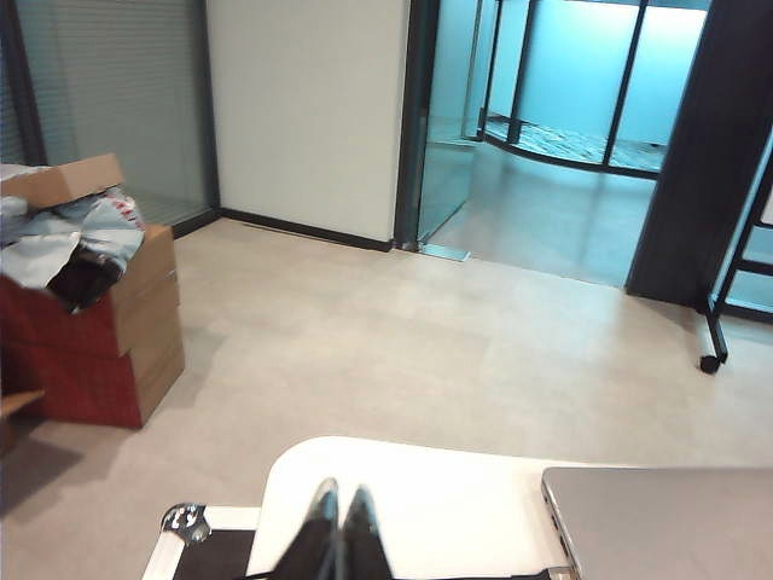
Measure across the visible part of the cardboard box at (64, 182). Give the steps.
True size ≈ 24.6 cm
Endpoints: (16, 195), (120, 169)
Size in the image = √((120 - 16)² + (195 - 169)²) = 107 px
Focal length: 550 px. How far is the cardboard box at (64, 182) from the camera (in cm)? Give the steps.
Depth = focal length · true size / size in the image = 550 · 24.6 / 107 = 126.4 cm
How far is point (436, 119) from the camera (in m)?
2.495
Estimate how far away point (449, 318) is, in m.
2.066
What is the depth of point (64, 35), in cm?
189.0
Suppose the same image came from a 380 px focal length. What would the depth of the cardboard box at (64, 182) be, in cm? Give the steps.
Depth = focal length · true size / size in the image = 380 · 24.6 / 107 = 87.4 cm
